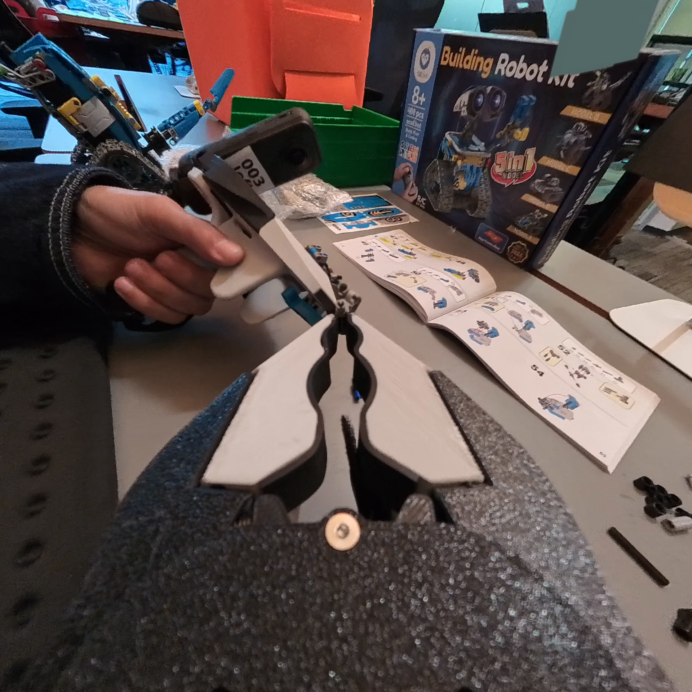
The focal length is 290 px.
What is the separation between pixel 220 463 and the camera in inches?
2.65

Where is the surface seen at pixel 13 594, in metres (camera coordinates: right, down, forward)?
(-0.134, 0.100, 0.117)

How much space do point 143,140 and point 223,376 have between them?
36.5cm

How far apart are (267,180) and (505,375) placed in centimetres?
26.8

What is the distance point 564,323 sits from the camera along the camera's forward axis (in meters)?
0.338

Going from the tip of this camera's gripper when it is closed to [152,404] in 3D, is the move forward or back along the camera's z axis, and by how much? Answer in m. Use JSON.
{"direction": "forward", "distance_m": 0.052}

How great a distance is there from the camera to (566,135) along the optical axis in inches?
12.65

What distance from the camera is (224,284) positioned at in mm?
176

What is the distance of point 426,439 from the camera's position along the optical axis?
7.3cm

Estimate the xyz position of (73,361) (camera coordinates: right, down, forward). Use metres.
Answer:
(-0.186, 0.011, 0.198)

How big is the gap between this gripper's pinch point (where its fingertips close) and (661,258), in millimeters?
3395

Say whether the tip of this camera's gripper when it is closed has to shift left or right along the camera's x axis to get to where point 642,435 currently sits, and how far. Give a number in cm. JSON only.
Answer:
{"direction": "right", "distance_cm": 24.4}

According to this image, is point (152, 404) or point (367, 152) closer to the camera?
point (152, 404)

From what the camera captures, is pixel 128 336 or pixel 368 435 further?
pixel 128 336

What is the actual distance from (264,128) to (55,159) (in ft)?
1.686

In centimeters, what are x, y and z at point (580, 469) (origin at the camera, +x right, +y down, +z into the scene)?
(17.0, 8.9, 21.1)

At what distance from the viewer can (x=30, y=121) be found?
1.011m

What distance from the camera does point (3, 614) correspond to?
0.113m

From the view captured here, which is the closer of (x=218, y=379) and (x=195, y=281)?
(x=195, y=281)

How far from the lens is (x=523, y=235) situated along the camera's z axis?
402 mm

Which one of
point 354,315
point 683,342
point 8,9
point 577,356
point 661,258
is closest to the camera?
point 354,315

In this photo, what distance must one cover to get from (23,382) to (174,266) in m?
0.116

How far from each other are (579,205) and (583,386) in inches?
9.79

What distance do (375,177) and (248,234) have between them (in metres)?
0.503

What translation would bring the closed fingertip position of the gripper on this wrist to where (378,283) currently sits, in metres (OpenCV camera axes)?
(0.040, -0.059, 0.196)

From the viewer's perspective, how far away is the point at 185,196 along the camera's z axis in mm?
228

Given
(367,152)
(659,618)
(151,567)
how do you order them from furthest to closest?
(367,152) → (659,618) → (151,567)
